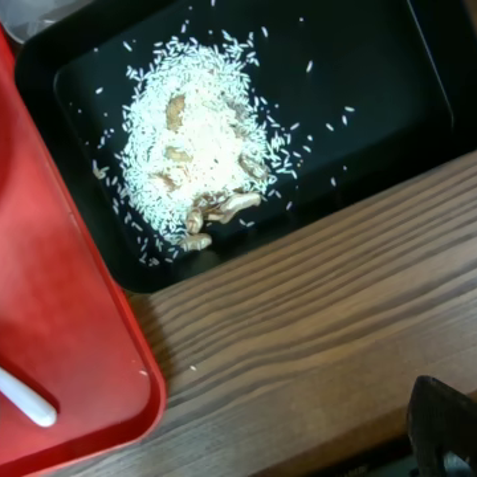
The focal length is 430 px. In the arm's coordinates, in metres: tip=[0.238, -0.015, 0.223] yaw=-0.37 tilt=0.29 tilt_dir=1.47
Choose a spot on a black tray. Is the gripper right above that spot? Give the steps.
Black tray: at (392, 48)
Spot straight below the gripper: (226, 238)
Gap right in the picture ~ 0.109 m
Gap up in the picture ~ 0.133 m
Picture right, in the arm's axes = (cos(yaw), sin(yaw)) = (cos(-0.37), sin(-0.37)) = (0.932, -0.362)
Picture up, in the arm's axes = (-sin(yaw), cos(yaw)) = (0.362, 0.932)
Move = gap right * picture right + gap up * picture up = 0.109 * (0.932, -0.362) + 0.133 * (0.362, 0.932) = (0.150, 0.084) m
New position = tip + move = (0.238, -0.015) + (0.150, 0.084) = (0.388, 0.069) m
Length of the move = sqrt(0.150**2 + 0.084**2) = 0.172 m
Lined up (within 0.02 m)? 0.172 >= 0.02, so no
